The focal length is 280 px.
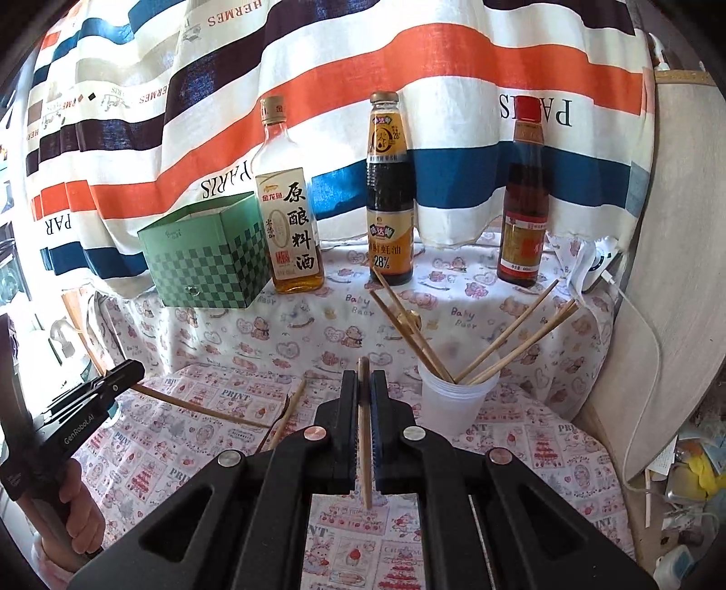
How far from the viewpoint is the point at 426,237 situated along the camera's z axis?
0.306m

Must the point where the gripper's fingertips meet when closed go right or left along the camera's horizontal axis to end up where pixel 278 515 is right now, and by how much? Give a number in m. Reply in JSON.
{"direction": "left", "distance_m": 0.019}

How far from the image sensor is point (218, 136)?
0.319 meters

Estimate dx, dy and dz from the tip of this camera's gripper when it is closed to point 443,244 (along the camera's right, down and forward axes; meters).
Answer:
(0.087, -0.104, 0.163)

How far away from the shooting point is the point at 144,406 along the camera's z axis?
374 mm

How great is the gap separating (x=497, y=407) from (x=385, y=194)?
32.4 cm

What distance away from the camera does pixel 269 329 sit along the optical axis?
1.236 feet

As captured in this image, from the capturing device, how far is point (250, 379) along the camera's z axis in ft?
1.405

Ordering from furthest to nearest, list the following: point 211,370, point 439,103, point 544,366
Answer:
1. point 211,370
2. point 544,366
3. point 439,103

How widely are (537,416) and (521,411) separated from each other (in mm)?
30

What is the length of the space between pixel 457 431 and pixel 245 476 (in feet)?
1.041

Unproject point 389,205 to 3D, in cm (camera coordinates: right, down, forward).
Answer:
(3.0, -11.6, 30.8)

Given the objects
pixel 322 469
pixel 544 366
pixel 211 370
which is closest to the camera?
pixel 322 469

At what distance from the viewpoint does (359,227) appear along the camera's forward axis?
1.262 ft

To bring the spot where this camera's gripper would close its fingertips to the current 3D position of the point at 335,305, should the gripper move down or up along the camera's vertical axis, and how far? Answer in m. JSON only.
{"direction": "up", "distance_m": 0.037}

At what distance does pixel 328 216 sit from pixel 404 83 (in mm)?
207

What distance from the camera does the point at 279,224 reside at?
31.3 cm

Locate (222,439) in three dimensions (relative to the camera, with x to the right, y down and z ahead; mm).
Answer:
(-196, 186, 321)

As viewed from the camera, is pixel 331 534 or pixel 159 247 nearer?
pixel 331 534

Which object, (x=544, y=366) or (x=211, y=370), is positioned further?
(x=211, y=370)

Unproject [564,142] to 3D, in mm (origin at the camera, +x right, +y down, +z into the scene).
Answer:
(237, -192, 219)

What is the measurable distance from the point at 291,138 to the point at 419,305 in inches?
10.62

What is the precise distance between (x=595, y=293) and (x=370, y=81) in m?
0.419

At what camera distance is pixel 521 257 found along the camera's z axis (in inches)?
12.56

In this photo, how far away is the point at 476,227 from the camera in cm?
28.8

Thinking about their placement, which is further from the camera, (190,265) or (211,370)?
(211,370)

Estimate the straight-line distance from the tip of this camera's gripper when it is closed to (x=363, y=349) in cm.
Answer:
25.3
